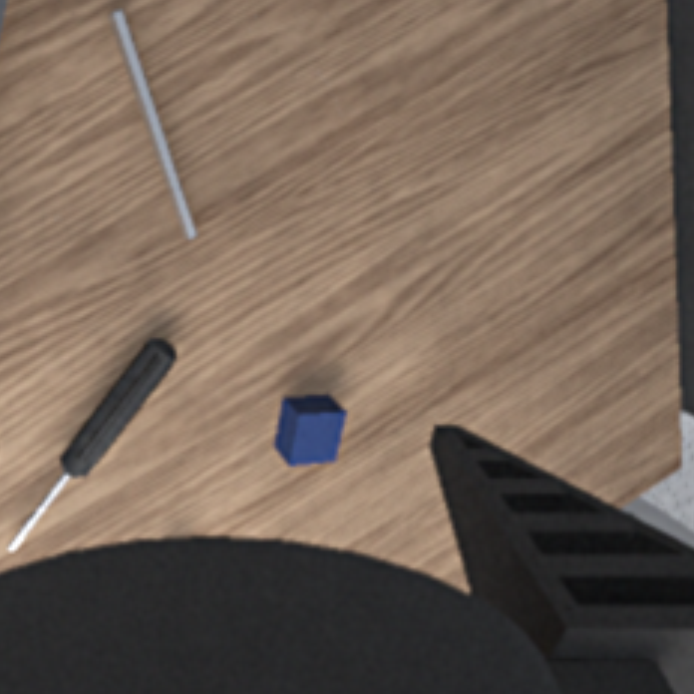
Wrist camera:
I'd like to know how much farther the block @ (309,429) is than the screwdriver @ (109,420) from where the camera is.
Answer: 0.05 meters
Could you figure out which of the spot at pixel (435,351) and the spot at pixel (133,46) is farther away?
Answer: the spot at pixel (435,351)
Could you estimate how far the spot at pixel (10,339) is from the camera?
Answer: 0.22 meters
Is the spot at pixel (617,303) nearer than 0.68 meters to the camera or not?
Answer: yes
